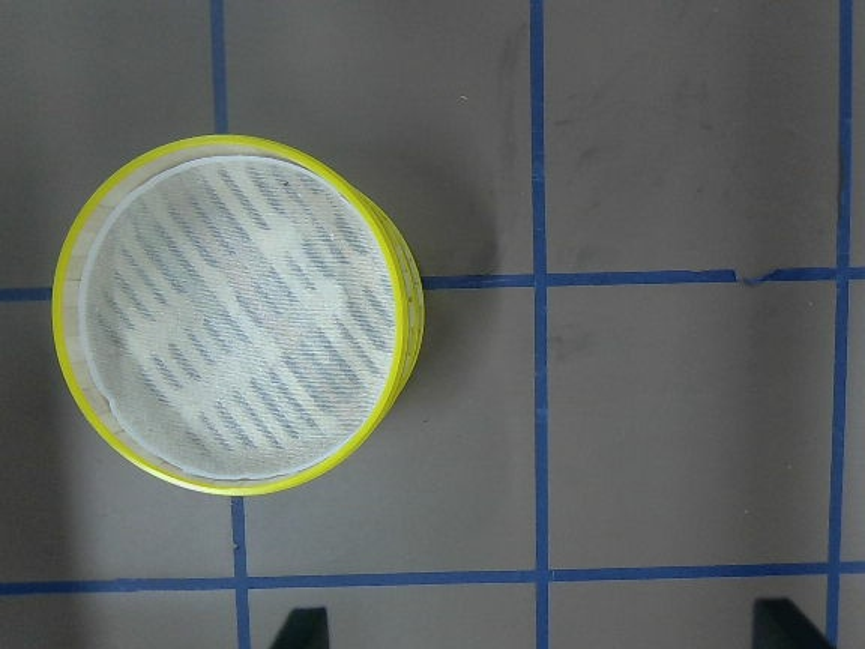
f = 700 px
(1) In the image seen by the wrist camera, must the arm shift upward or downward to aim at the steamer?
Solution: up
(2) I'm aiming for the steamer: left or right from here?
Solution: left
(3) How much reach is still needed along the approach axis to get level with the steamer? In centimeters, please.
Solution: 31.2
